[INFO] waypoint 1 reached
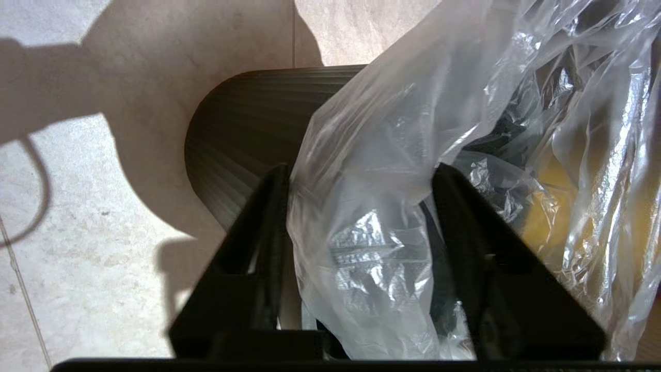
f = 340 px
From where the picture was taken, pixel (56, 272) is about 342 millimeters away.
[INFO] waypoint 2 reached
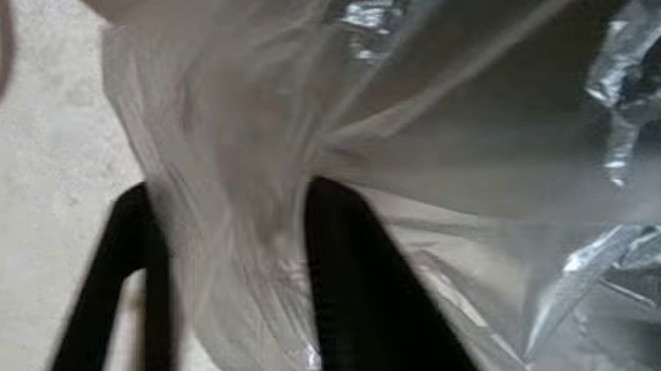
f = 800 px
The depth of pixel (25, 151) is 367 millimeters.
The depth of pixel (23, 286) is 399 millimeters.
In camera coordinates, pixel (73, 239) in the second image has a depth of 399 millimeters.
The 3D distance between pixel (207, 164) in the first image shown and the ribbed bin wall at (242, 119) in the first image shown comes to 68 millimeters.
